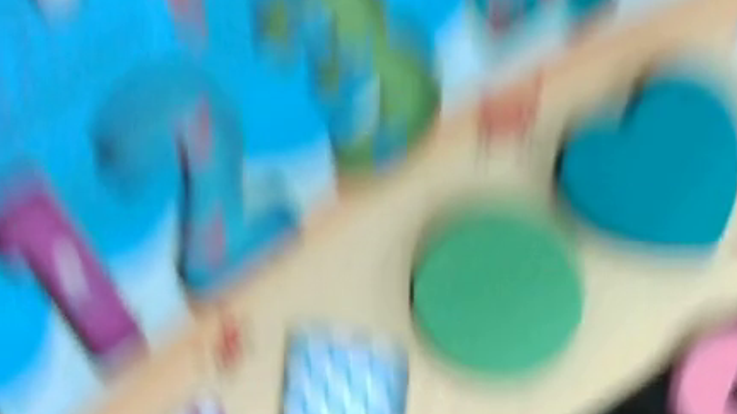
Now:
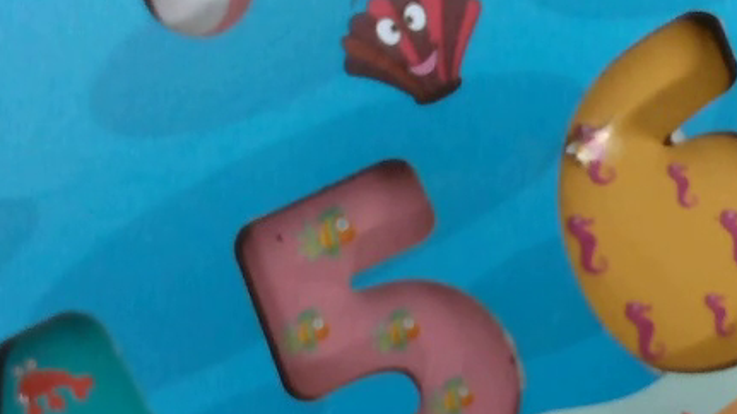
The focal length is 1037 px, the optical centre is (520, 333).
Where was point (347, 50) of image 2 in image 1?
out of view
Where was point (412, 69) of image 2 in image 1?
out of view
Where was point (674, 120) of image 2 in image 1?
out of view
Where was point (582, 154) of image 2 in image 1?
out of view
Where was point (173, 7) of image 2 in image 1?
out of view
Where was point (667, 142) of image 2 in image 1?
out of view
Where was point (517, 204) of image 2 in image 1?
out of view
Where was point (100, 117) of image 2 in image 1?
out of view
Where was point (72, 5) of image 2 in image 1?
out of view
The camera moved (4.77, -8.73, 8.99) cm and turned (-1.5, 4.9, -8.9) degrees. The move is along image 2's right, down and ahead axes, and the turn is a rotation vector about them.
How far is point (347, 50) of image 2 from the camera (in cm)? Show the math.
Match in image 1: out of view, so can't triangulate
Depth ≈ 10.8 cm
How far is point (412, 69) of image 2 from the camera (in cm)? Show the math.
Match in image 1: out of view, so can't triangulate
Depth ≈ 10.9 cm
